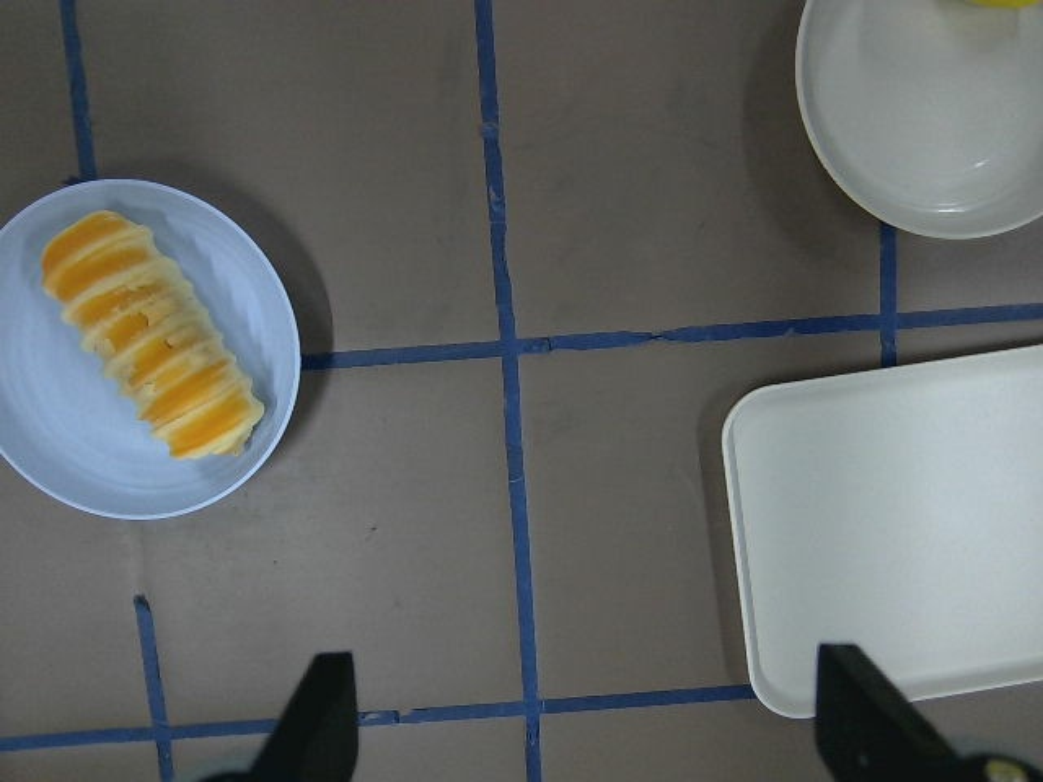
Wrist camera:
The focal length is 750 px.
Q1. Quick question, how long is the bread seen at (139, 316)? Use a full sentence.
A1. End to end, the bread seen at (139, 316) spans about 155 mm.

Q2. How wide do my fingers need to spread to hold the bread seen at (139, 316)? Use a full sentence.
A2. The real-world width of the bread seen at (139, 316) is close to 65 mm.

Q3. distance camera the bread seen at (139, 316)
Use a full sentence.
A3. From the viewpoint of this photo, the bread seen at (139, 316) is 420 mm away.

